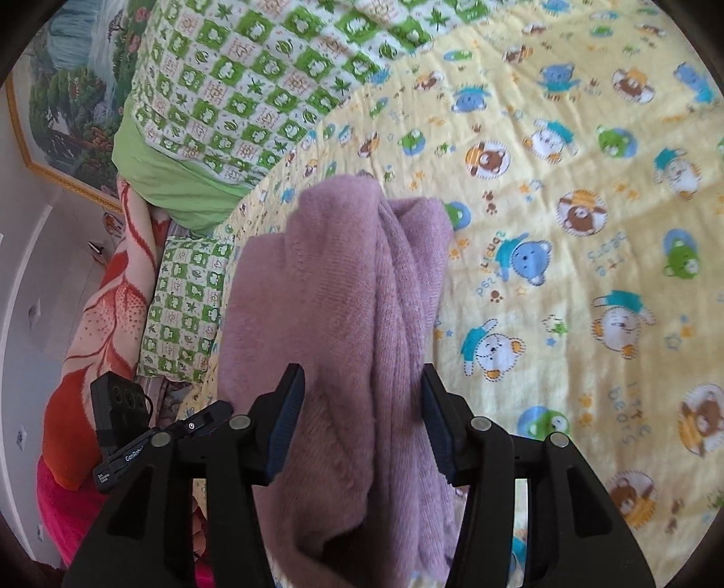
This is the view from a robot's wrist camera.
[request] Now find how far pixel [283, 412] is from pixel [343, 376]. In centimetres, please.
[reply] 3.0 cm or so.
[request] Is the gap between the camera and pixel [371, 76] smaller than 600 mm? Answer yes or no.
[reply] Yes
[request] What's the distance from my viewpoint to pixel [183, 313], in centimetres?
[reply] Approximately 52.6 cm.
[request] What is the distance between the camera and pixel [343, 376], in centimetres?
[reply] The depth is 10.7 cm.
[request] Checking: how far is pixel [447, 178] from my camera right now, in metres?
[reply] Close to 0.180 m.
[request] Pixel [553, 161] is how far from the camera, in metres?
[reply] 0.126 m, roughly.
